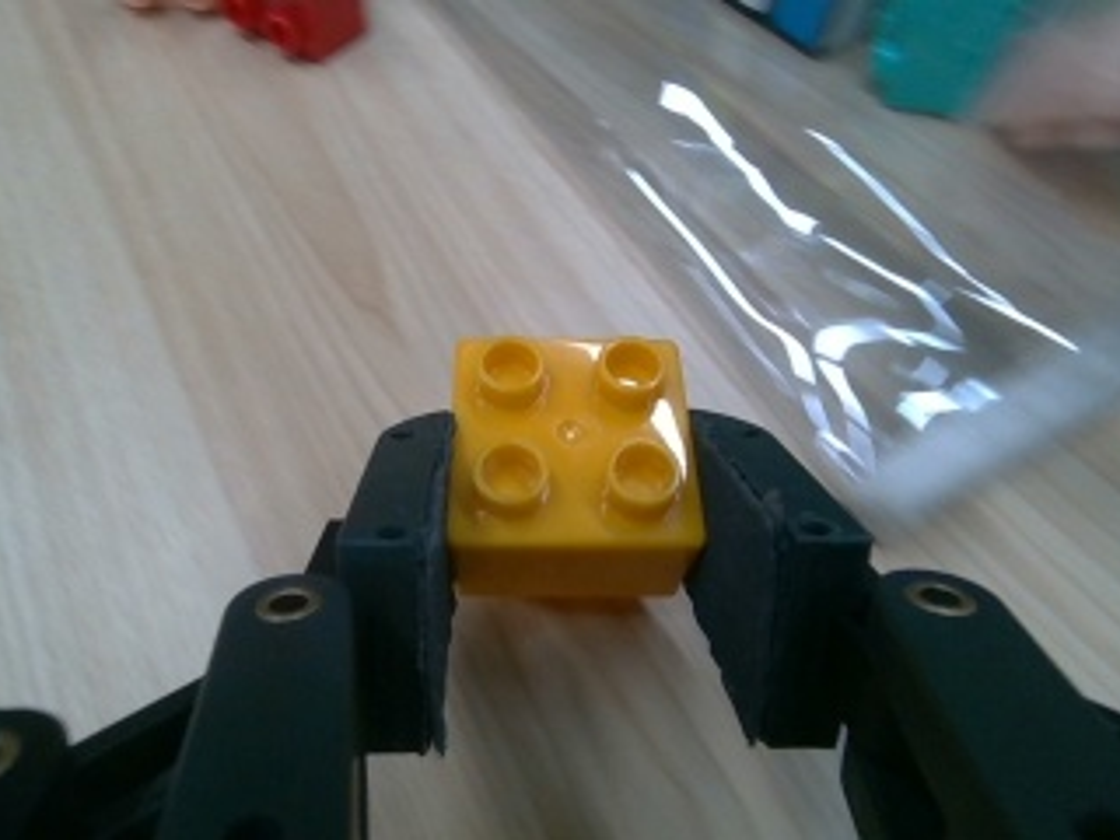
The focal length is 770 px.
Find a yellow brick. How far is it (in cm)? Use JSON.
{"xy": [572, 505], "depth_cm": 8.2}
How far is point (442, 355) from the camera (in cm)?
14.3
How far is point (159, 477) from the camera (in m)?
0.127
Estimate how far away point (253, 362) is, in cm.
14.0
